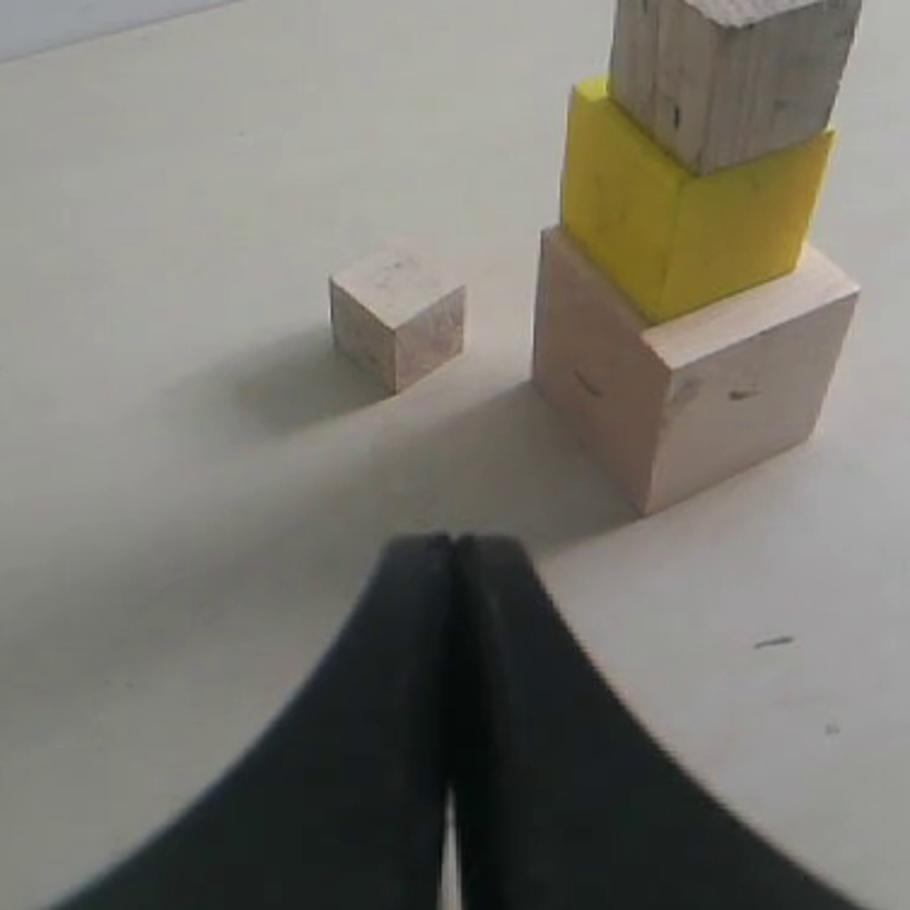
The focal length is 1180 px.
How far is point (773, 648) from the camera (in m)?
0.40
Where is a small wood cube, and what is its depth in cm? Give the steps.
Location: (399, 315)
Edges: (343, 271), (450, 358)
Span in pixels = √((450 − 343)² + (358 − 271)²) = 138 px
Actual span ≈ 5.7 cm
Distance from the camera = focal length × actual span / span in pixels = 1180 × 5.7 / 138 = 48.7 cm
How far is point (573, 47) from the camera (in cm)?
66.6
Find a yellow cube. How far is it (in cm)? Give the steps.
Location: (684, 240)
Edges: (563, 184), (803, 241)
Span in pixels = √((803 − 563)² + (241 − 184)²) = 247 px
Actual span ≈ 8.2 cm
Distance from the camera = focal length × actual span / span in pixels = 1180 × 8.2 / 247 = 39.2 cm
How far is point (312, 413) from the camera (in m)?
0.47
